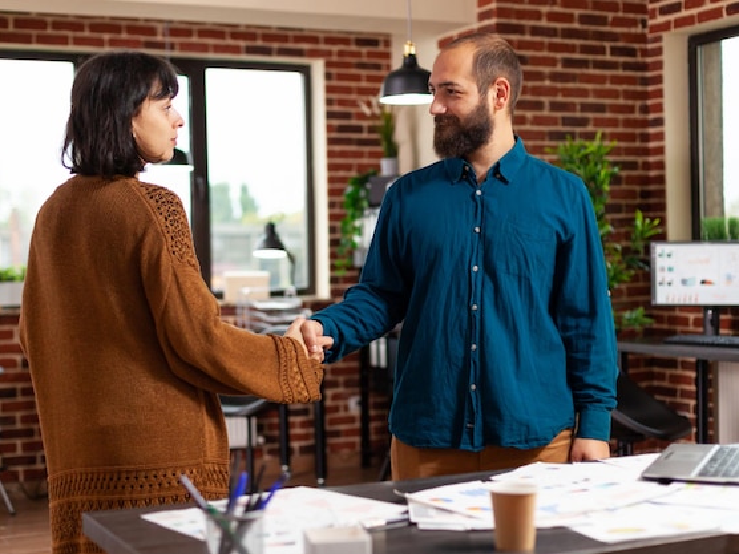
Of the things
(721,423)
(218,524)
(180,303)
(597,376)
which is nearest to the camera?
(218,524)

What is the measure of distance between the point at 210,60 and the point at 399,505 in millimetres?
5412

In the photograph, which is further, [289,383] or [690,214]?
[690,214]

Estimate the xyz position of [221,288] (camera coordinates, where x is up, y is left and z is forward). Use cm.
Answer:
(-7, 88, 713)

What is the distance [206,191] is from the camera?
23.2ft

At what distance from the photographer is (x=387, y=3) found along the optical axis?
20.3 feet

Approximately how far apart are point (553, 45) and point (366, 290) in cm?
376

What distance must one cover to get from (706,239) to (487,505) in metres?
4.38

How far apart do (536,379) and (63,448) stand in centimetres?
103

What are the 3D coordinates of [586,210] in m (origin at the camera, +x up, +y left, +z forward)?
(0.15, -0.50, 2.79)

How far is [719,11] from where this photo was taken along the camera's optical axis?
604 cm

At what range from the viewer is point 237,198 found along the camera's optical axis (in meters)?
7.21

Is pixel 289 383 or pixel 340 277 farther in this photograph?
pixel 340 277

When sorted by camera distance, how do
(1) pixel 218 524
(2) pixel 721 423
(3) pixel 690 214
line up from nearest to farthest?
1. (1) pixel 218 524
2. (2) pixel 721 423
3. (3) pixel 690 214

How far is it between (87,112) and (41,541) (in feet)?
11.9

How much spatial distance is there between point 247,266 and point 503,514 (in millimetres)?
5626

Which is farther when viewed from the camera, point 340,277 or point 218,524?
point 340,277

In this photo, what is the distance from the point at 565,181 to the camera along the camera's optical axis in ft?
9.18

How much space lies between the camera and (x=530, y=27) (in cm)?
624

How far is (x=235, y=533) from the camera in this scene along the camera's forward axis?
5.03 feet

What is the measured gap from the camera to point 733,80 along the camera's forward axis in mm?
6284

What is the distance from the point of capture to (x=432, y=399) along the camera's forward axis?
2.69 m

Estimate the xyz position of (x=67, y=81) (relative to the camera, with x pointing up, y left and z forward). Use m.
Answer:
(1.12, 1.73, 6.85)
